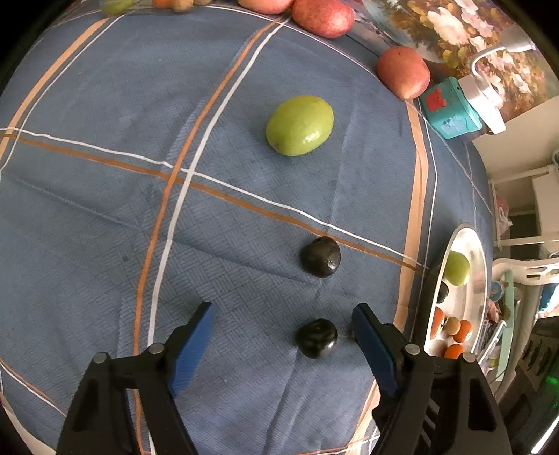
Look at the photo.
From this vantage point, how far off is the surface at <373, 91>? (in mm) A rough figure will do. Digits only. -> 190
If I drew a straight line from the surface at <212, 370> to the surface at <455, 312>, how long would it be? (in mm) A rough figure will do. Digits only. -> 342
From the camera, how far is the surface at <212, 370>? (in mm) A rough figure will do. Digits only. -> 117
Distance from camera to the surface at <242, 358>: does it exceed 200 mm? -> no
From the camera's point of view, which is nearer: the surface at <445, 148> or the surface at <356, 210>? -> surface at <356, 210>
Next, the distance between the surface at <445, 148> and the surface at <302, 161>. (in mm) A rough figure will do. Digits only. -> 295
Measured from the camera, is the surface at <302, 161> farther than the surface at <455, 312>? -> no
